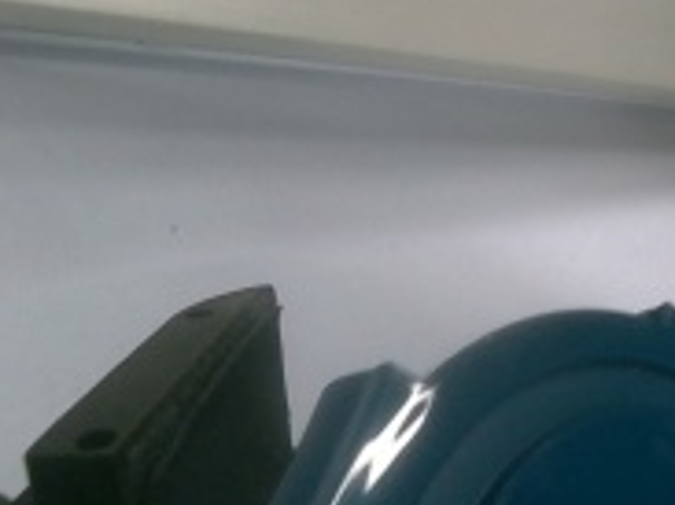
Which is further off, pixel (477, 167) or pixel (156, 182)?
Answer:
Pixel (477, 167) is further.
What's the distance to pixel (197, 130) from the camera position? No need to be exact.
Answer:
216 millimetres or so.
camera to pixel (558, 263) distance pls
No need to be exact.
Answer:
Maybe 251 millimetres.
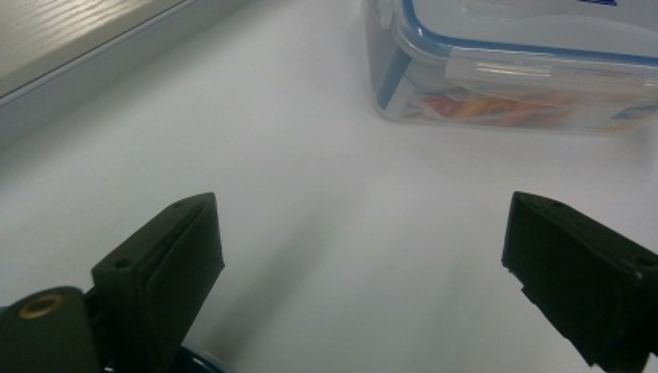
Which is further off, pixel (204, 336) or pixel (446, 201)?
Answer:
Pixel (446, 201) is further.
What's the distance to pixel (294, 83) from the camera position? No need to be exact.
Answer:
201 millimetres or so.
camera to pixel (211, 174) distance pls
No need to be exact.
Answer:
Maybe 171 millimetres.
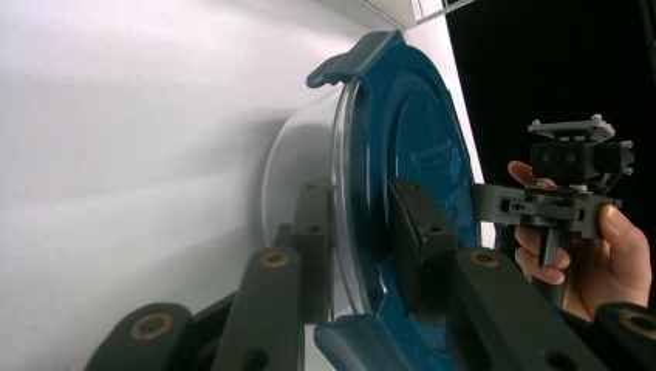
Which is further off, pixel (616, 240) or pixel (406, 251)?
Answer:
Pixel (616, 240) is further.
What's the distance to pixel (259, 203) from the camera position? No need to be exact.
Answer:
157 millimetres or so.
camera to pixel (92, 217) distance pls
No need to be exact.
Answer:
Maybe 102 millimetres.
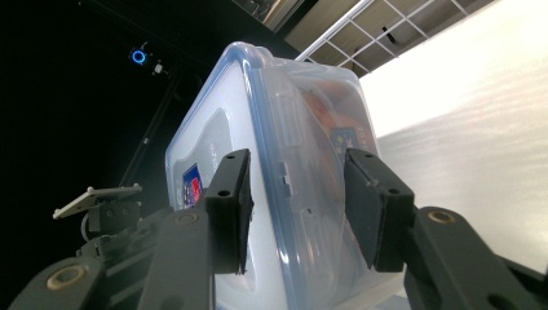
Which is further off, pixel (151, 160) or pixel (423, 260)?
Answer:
Pixel (151, 160) is further.
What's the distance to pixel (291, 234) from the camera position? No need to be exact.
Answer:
89 millimetres or so.
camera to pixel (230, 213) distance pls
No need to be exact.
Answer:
Maybe 73 millimetres.
